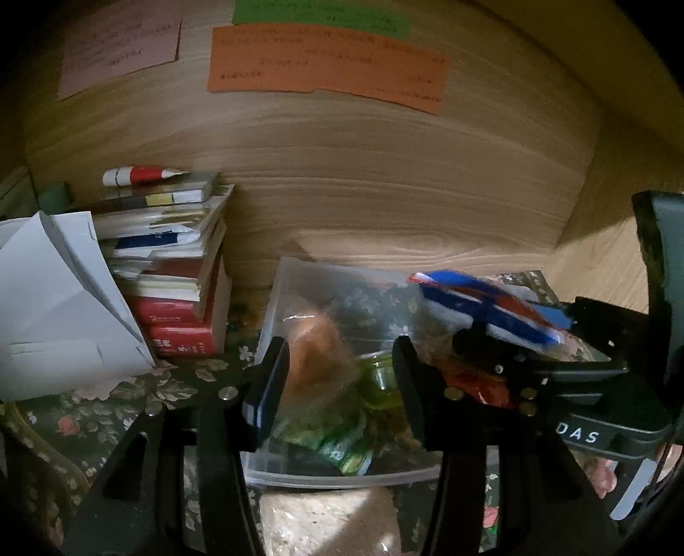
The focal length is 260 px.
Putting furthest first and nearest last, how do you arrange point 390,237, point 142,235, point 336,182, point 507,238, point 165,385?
1. point 507,238
2. point 390,237
3. point 336,182
4. point 165,385
5. point 142,235

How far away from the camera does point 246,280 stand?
0.285 meters

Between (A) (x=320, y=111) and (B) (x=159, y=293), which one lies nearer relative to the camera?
(B) (x=159, y=293)

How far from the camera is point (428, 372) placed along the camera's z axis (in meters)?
0.089

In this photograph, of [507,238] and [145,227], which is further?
[507,238]

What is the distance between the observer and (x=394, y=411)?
0.168 metres

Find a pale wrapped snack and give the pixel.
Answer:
(329, 522)

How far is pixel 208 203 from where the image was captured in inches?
6.52

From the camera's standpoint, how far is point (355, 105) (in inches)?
7.40

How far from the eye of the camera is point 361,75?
0.558ft

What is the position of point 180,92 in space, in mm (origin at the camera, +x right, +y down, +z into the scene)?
(-131, -150, 144)

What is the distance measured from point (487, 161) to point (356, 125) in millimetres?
156

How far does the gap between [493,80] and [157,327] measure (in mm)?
381

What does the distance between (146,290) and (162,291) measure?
14 millimetres

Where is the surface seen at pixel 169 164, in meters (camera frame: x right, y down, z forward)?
(-0.153, -0.100, 0.183)

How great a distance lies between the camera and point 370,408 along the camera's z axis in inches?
6.54

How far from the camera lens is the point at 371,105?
0.190 m

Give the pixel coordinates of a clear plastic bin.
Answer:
(299, 278)

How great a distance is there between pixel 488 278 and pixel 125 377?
438 mm
